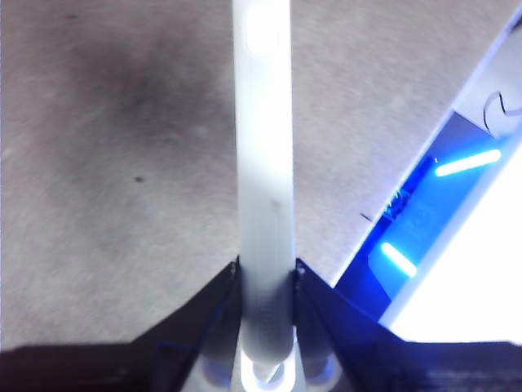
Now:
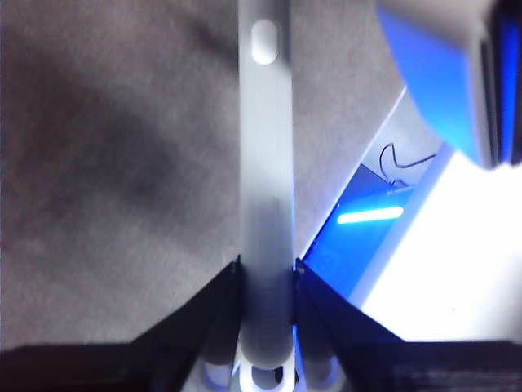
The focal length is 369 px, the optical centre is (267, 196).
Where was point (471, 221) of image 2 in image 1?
out of view
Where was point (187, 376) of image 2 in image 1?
on the gripper
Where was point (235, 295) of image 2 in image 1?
on the gripper
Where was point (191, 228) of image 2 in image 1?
[323, 119]
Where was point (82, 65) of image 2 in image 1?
out of view
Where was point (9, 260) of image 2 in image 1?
[181, 143]
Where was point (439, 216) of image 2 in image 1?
out of view
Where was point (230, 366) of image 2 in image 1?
moved
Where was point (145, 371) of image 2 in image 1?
on the gripper
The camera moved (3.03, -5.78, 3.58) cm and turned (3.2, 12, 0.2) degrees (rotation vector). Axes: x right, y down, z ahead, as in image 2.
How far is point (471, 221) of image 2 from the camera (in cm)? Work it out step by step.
Match in image 1: out of view, so can't triangulate
Depth by eye ≈ 25.6 cm
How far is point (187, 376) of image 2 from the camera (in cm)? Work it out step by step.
Match in image 1: it moves with the camera, so can't triangulate
Depth by eye ≈ 7.2 cm
